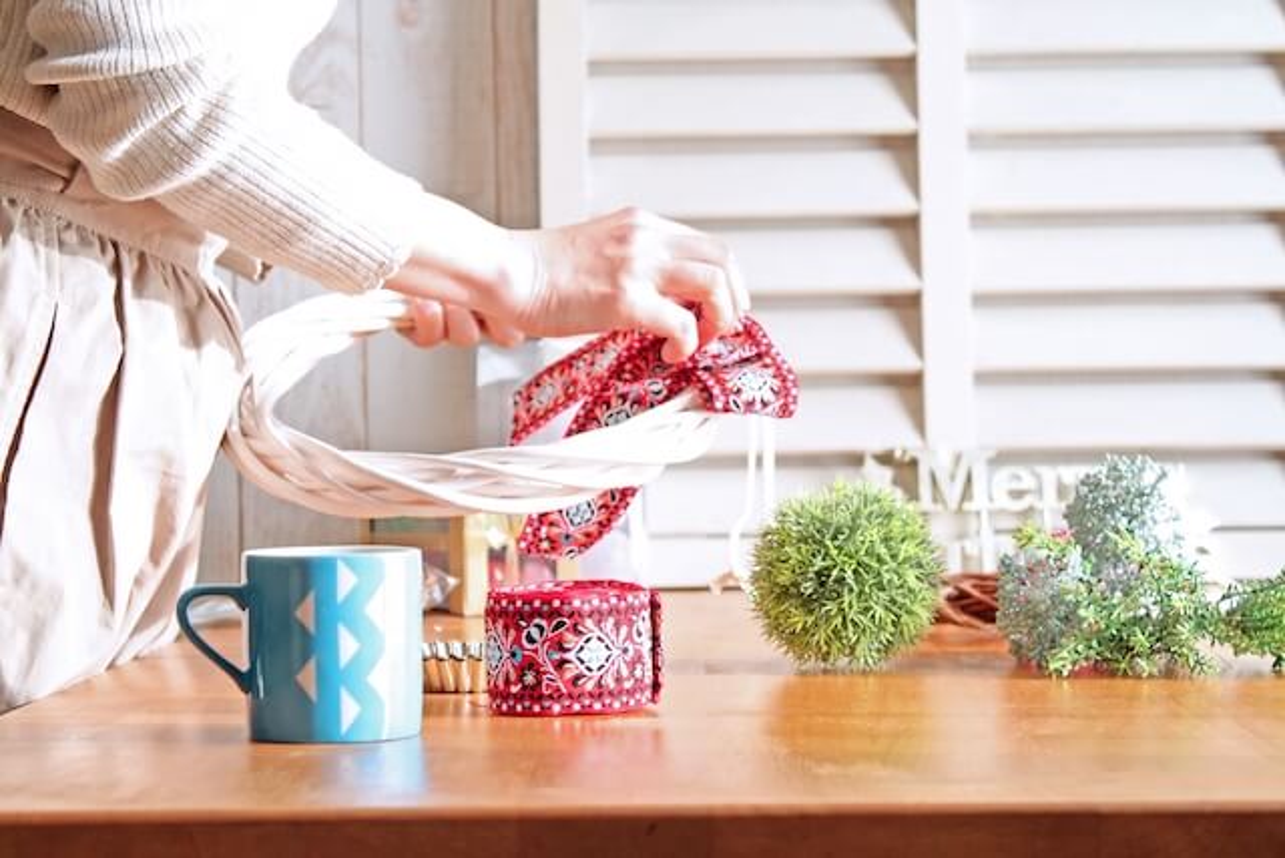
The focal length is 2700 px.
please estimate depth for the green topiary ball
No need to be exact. The range from the camera to the green topiary ball is 151 centimeters.
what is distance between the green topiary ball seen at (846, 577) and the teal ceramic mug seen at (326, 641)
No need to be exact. In the real scene, the green topiary ball seen at (846, 577) and the teal ceramic mug seen at (326, 641) are separated by 34 centimeters, point to point.
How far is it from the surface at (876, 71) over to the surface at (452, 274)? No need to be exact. The vector from the surface at (876, 71) to the surface at (452, 274) has a length of 77 centimeters.
